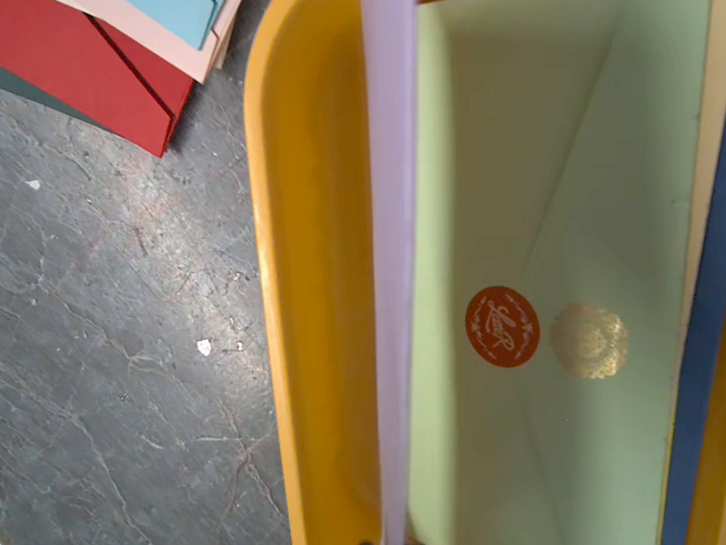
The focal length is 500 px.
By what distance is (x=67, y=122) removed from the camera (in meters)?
0.225

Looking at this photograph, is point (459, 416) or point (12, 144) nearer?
point (459, 416)

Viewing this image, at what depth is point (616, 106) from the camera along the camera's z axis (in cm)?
14.5

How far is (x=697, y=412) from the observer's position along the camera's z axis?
0.157 metres

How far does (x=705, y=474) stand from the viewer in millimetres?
173

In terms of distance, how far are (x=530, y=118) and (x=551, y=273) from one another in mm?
49

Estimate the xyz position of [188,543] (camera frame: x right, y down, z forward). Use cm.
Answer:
(-9.1, 13.4, 27.2)

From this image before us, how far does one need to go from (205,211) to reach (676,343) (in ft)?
0.622

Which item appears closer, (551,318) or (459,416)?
(551,318)

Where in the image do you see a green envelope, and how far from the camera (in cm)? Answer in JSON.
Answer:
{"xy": [547, 217], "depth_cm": 16.5}

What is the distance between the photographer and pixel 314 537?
7.90 inches

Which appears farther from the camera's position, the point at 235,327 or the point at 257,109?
the point at 235,327

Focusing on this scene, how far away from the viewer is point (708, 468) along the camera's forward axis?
17.2cm

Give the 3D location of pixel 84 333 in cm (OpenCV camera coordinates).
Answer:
(-12.9, 2.7, 24.6)

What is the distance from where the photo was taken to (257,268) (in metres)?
0.232

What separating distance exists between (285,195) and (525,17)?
0.093 metres

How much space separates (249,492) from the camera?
0.856 feet

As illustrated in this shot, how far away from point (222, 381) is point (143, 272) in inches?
2.32

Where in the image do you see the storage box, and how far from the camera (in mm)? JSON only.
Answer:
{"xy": [274, 217], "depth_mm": 163}
